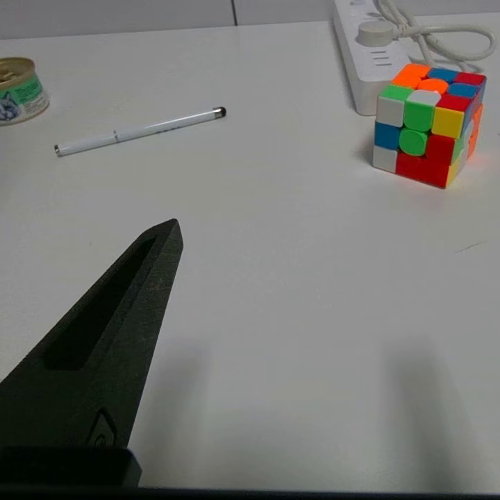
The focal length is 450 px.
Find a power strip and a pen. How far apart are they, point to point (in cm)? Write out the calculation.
Power strip: pixel (365, 62), depth ≈ 40.7 cm
Pen: pixel (140, 130), depth ≈ 37.7 cm
Gap in the image plane ≈ 20.4 cm
Depth gap = 40.7 - 37.7 = 3.0 cm
Distance = √(gap in the image plane² + depth gap²) = √(20.4² + 3.0²) = 20.6 cm
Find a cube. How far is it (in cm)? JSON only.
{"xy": [429, 124], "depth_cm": 28.7}
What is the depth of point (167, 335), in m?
0.22
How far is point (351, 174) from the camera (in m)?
0.33
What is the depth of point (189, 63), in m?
0.50
